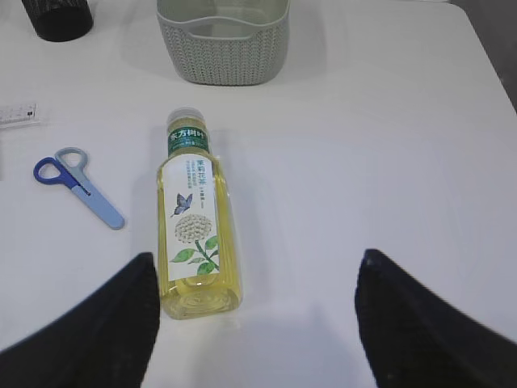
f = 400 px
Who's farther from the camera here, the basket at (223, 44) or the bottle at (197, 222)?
It would be the basket.
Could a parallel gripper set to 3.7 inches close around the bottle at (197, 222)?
yes
